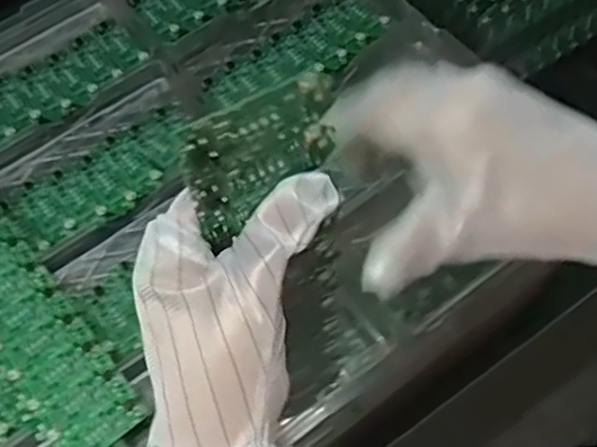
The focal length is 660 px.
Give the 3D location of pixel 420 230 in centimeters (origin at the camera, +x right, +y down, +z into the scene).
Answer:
(4.6, 0.3, 25.5)

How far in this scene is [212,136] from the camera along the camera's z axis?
0.722 feet

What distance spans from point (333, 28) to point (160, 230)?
0.342 meters

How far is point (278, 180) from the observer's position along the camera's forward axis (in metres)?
0.252

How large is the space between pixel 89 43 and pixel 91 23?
2.7 centimetres

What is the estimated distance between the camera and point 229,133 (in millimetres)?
224

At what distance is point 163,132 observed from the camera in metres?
0.496

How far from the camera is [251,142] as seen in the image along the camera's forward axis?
23.2 cm

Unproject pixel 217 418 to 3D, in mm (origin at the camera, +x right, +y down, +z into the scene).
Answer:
(-28, 68, 229)

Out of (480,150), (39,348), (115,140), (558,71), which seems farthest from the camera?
(558,71)

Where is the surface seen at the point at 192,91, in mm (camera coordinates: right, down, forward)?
(-82, -101, 508)

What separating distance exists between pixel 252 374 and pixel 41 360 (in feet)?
0.723

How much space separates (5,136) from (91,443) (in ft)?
0.802

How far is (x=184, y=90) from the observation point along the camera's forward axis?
50.7 centimetres

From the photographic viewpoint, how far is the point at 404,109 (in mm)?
275

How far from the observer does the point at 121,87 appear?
1.684 feet

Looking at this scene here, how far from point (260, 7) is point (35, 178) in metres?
0.233

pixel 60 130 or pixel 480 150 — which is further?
pixel 60 130

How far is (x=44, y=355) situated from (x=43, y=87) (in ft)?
0.720

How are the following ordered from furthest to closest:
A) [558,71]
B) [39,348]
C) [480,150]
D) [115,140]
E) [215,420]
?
[558,71] → [115,140] → [39,348] → [480,150] → [215,420]

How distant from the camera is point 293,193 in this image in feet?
0.824

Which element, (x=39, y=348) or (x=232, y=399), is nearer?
(x=232, y=399)

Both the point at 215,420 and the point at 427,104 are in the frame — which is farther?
the point at 427,104
